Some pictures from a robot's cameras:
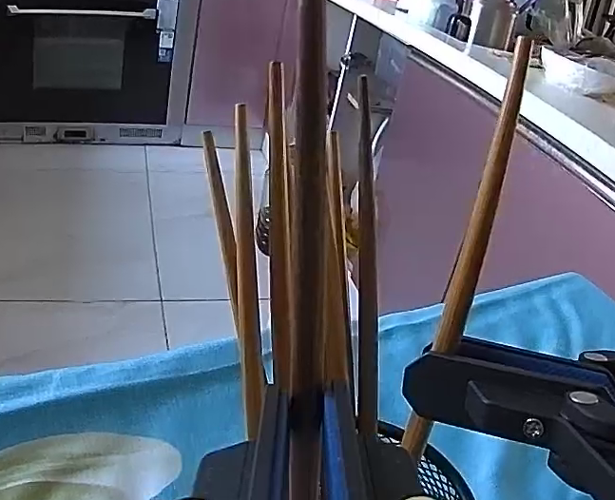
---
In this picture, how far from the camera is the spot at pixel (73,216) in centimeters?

183

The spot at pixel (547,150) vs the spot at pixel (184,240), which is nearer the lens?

spot at pixel (547,150)

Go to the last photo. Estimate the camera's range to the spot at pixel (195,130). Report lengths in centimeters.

241

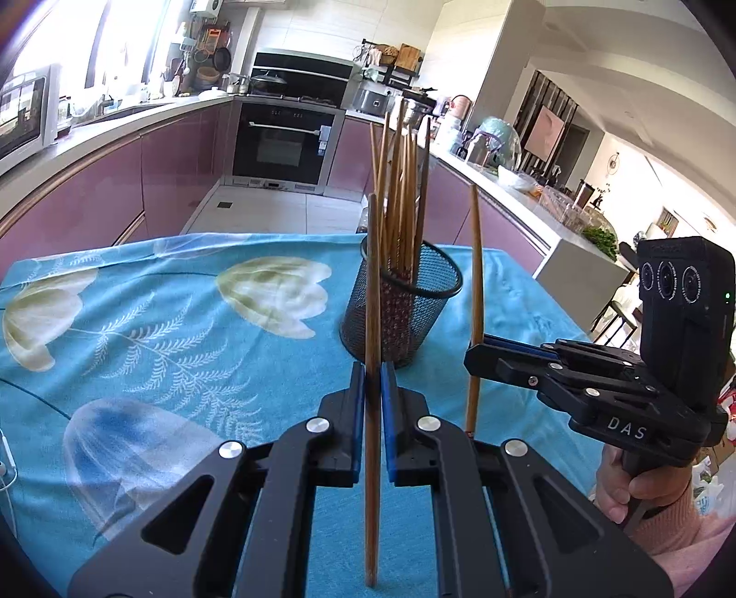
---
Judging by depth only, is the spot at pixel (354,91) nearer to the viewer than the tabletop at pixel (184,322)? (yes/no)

no

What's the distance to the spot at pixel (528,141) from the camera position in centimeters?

287

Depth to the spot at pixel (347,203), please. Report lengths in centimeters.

242

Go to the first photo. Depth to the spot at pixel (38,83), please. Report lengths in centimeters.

209

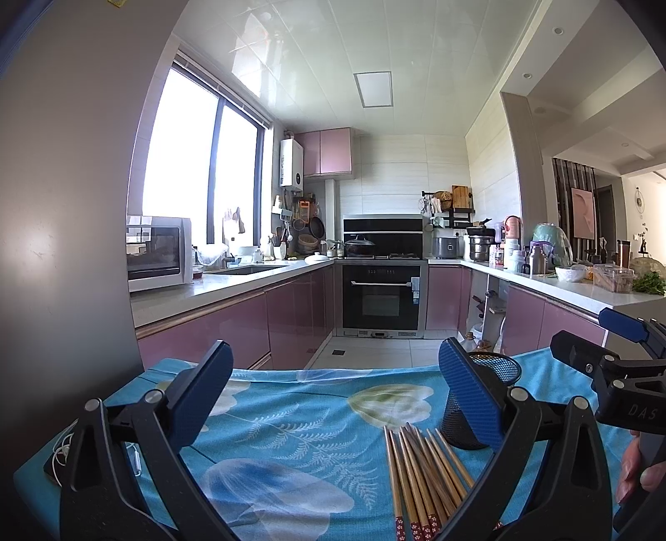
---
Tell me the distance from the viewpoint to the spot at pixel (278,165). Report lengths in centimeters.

251

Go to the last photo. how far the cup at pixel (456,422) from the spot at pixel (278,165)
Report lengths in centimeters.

271

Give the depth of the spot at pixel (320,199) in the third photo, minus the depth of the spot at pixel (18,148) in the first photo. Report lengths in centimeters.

91

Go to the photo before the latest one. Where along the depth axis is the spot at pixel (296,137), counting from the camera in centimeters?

197

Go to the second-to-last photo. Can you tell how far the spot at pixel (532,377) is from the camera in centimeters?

12

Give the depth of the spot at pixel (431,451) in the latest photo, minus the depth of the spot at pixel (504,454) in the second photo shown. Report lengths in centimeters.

16

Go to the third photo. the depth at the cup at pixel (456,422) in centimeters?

23

